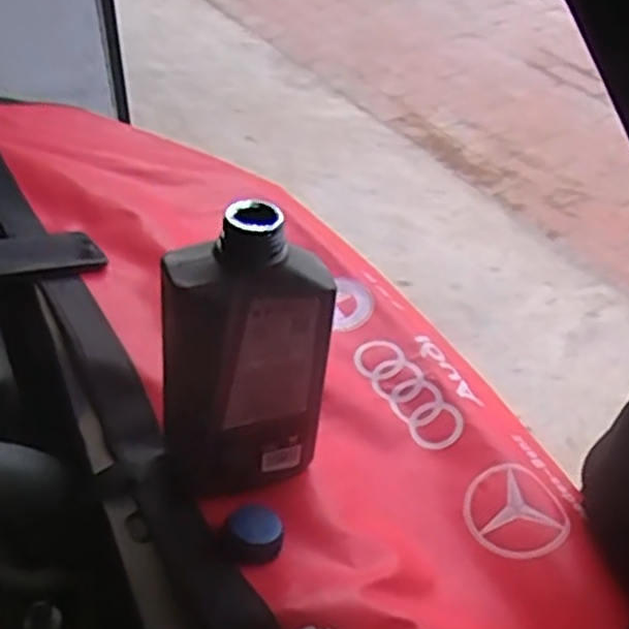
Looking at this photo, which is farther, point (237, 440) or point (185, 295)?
point (237, 440)

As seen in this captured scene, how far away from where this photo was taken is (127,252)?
2.686 feet

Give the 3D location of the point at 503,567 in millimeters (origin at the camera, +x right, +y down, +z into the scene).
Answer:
(144, 193, 598)

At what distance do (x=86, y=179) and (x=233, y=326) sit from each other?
0.472 metres

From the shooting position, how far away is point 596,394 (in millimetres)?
690

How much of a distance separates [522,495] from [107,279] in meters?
0.427

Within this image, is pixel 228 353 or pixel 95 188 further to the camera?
pixel 95 188

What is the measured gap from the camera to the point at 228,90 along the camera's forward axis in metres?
0.571

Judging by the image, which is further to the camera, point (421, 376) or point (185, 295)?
point (421, 376)

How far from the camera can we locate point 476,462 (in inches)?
26.80

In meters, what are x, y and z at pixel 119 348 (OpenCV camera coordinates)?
(-0.173, 0.030, 0.703)

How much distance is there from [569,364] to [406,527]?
21.4 centimetres

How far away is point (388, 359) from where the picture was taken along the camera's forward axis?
755 millimetres

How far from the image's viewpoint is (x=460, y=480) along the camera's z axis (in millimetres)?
665

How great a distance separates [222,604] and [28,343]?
308 mm

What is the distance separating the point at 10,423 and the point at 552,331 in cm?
48.3

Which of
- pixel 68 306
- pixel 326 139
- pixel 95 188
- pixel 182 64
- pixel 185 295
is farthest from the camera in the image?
pixel 95 188

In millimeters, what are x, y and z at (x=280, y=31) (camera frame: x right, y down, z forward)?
(-24, -198, 558)

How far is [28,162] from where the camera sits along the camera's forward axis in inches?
35.32

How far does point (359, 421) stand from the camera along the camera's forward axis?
2.320ft

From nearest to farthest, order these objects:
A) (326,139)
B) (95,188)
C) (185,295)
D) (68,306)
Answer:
(185,295)
(326,139)
(68,306)
(95,188)

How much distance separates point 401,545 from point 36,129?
26.09 inches

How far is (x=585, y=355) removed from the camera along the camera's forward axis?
693 mm
